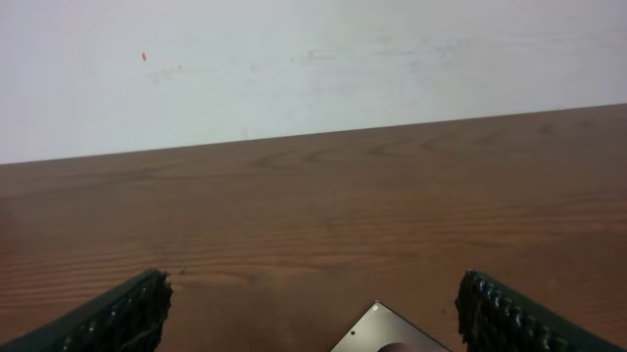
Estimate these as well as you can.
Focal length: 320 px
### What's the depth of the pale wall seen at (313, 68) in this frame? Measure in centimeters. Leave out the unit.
57.3

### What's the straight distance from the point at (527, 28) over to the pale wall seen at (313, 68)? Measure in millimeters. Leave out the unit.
409

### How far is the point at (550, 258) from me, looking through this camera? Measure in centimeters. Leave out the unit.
32.1

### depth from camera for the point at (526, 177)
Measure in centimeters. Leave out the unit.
45.3

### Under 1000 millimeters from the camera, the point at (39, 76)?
yes

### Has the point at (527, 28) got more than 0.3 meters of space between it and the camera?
yes

